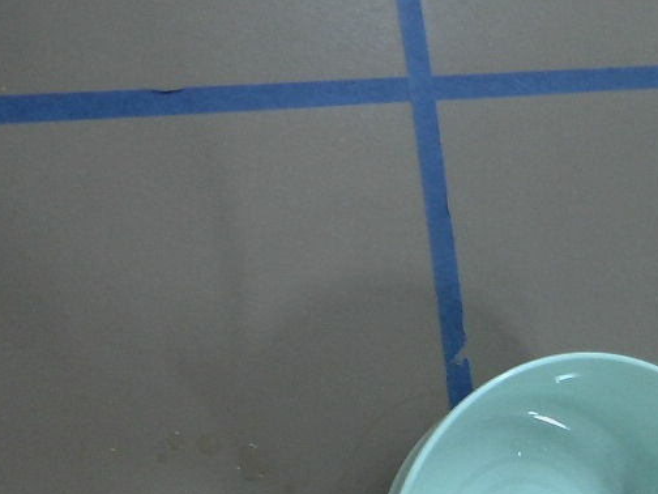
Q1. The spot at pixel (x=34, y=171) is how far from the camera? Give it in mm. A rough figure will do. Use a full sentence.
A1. The camera sees the spot at pixel (x=34, y=171) at a depth of 207 mm.

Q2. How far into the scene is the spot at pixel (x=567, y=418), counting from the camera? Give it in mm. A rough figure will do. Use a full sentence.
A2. The spot at pixel (x=567, y=418) is at a depth of 208 mm.

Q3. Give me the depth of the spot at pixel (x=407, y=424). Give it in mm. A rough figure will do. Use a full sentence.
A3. The depth at the spot at pixel (x=407, y=424) is 218 mm.

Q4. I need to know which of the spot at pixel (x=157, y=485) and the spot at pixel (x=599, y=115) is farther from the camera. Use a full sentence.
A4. Between the spot at pixel (x=157, y=485) and the spot at pixel (x=599, y=115), the object deeper in the scene is the spot at pixel (x=599, y=115).

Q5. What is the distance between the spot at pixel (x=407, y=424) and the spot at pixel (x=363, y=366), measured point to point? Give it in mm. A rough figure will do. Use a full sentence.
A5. The distance separating the spot at pixel (x=407, y=424) and the spot at pixel (x=363, y=366) is roughly 27 mm.

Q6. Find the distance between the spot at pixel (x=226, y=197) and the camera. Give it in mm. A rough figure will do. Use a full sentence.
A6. The spot at pixel (x=226, y=197) has a depth from the camera of 217 mm.

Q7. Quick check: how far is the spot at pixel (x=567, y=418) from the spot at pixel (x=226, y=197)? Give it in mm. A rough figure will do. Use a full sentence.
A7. A straight line from the spot at pixel (x=567, y=418) to the spot at pixel (x=226, y=197) would be 143 mm long.

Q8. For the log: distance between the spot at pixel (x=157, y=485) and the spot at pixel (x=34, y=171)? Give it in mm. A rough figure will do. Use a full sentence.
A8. The distance from the spot at pixel (x=157, y=485) to the spot at pixel (x=34, y=171) is 113 mm.

